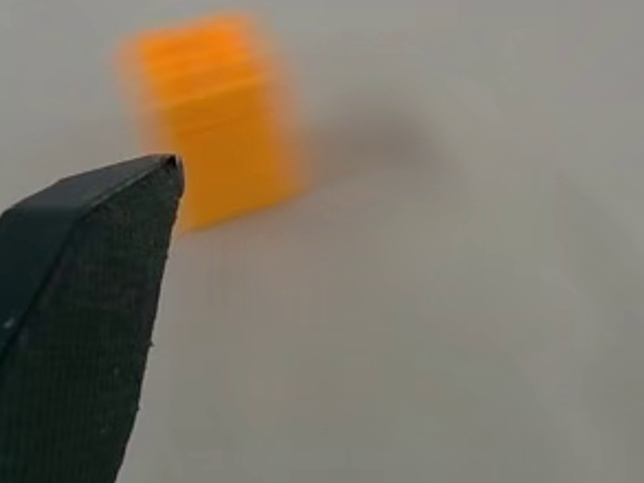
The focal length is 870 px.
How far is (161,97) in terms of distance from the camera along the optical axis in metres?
0.186

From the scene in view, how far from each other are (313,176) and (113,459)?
133mm

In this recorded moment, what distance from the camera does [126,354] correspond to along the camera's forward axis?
8.7 centimetres

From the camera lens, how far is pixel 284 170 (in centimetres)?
20.4

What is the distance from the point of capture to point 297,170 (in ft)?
0.701

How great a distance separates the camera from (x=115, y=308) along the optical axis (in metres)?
0.083

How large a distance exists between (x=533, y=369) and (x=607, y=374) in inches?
0.53

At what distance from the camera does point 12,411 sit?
6.5cm

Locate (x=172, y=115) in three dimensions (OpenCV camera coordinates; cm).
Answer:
(-3.1, -2.7, 18.6)

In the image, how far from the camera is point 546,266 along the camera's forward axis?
7.08 inches

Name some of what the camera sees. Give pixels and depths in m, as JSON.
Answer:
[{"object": "orange cube", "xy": [214, 119], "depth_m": 0.189}]

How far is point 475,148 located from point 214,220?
67 mm

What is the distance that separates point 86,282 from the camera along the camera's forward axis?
2.99 inches

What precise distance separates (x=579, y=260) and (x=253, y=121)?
7.6cm

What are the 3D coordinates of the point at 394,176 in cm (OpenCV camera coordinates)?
(1.8, -1.6, 20.9)
